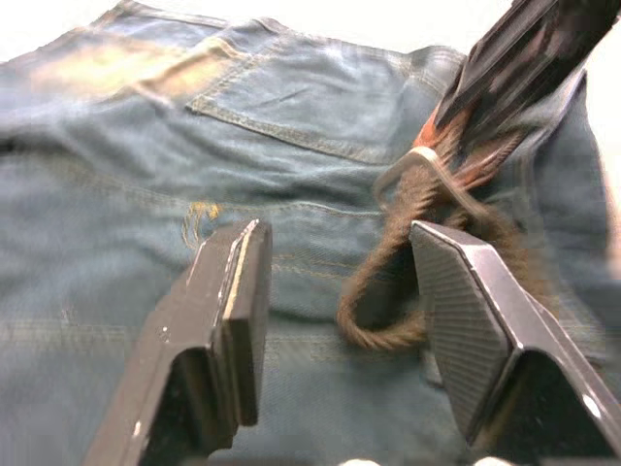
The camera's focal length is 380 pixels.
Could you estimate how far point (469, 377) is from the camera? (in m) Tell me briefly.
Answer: Judging by eye, point (469, 377) is 0.072 metres from the camera.
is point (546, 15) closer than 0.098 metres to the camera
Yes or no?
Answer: no
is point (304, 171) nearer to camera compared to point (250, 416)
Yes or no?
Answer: no
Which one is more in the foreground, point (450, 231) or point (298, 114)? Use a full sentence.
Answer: Weighing point (450, 231) against point (298, 114) for camera distance, the nearer is point (450, 231).
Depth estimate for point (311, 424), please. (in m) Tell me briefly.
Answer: The depth of point (311, 424) is 0.143 metres.
